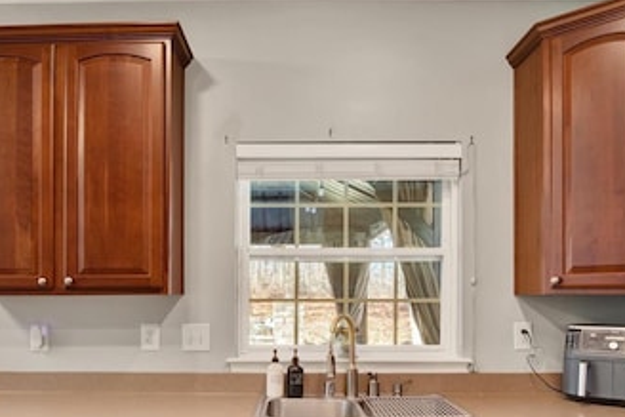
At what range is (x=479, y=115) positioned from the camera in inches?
105

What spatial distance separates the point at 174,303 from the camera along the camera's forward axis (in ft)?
8.26

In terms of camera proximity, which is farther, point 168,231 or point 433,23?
point 433,23

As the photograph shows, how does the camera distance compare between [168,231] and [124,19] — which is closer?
[168,231]

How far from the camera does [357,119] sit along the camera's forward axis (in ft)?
8.70

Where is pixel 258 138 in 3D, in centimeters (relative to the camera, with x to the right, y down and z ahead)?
(-26, -31, 262)

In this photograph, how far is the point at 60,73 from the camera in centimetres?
229

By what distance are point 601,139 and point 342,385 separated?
1.43m

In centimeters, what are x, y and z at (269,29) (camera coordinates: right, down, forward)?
(-21, -81, 269)

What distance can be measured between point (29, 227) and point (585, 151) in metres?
2.20

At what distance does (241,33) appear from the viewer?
8.79ft

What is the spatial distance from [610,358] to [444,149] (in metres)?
1.12

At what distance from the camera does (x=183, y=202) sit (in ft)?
8.40

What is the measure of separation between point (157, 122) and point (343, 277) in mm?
1093

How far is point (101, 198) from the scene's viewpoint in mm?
2225

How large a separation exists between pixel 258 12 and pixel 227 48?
22cm

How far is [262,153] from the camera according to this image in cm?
260

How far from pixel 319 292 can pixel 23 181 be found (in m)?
1.37

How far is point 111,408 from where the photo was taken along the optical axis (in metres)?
2.08

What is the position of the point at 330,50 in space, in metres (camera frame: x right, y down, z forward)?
(0.07, -0.71, 2.69)
